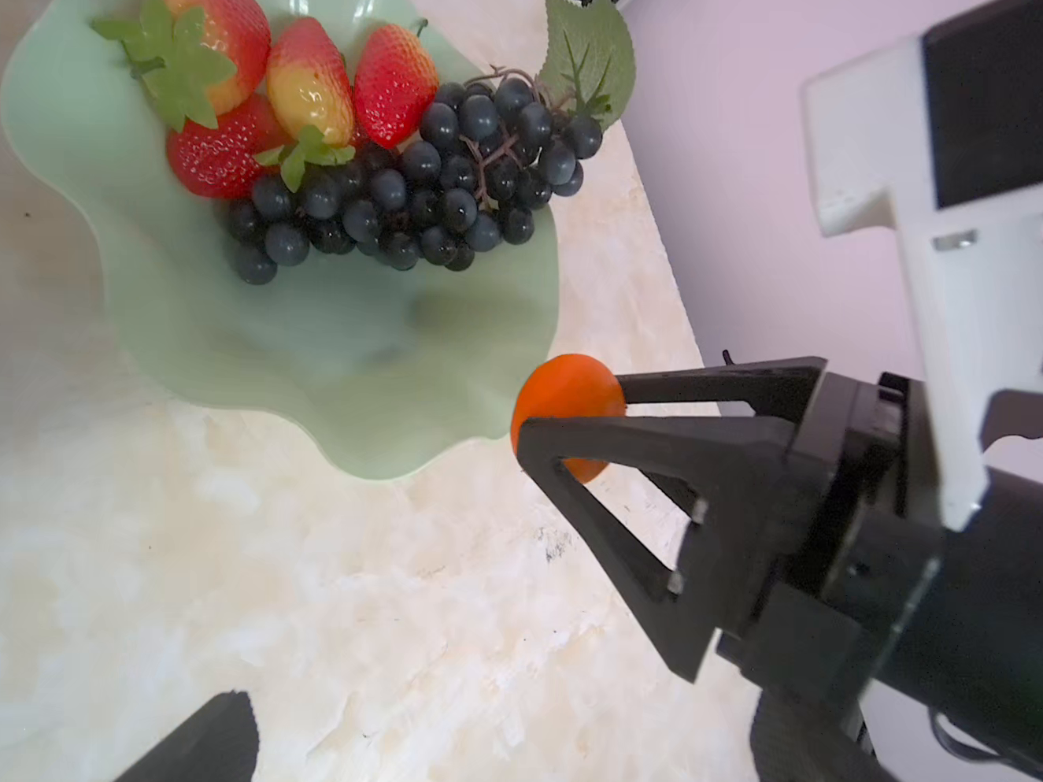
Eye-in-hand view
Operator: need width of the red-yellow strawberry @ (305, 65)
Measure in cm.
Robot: Approx. 3.4 cm.
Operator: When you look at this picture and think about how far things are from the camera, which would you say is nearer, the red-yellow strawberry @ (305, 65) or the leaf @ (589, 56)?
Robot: The red-yellow strawberry.
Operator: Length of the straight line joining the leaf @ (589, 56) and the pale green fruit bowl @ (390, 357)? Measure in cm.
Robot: Approx. 17.7 cm.
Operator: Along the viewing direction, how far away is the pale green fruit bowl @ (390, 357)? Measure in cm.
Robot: Approx. 27.9 cm.
